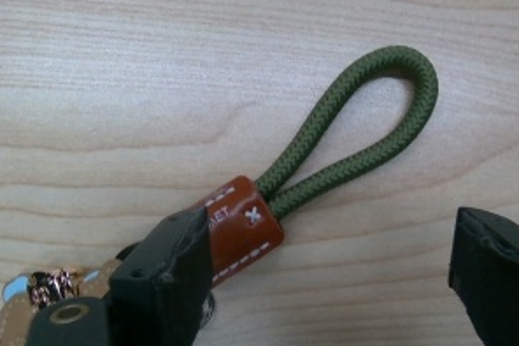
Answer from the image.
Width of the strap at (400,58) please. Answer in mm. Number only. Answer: 26
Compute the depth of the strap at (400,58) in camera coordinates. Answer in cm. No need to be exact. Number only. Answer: 12
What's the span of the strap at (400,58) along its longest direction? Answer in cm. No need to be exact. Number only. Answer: 7
